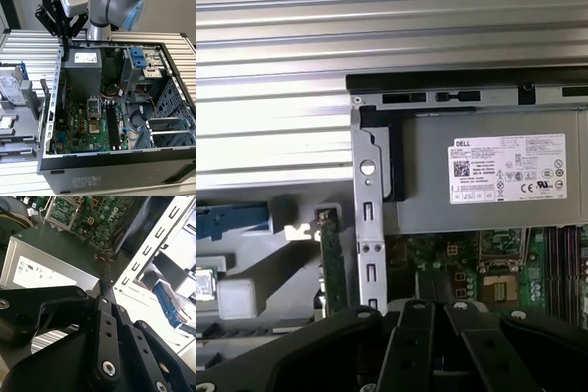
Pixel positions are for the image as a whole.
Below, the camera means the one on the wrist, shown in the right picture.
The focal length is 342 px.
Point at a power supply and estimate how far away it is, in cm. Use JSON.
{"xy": [508, 169], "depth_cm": 22.3}
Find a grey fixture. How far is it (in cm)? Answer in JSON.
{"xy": [279, 254], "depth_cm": 31.9}
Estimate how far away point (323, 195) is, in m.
0.38
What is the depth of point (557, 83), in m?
0.21
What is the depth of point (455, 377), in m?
0.09
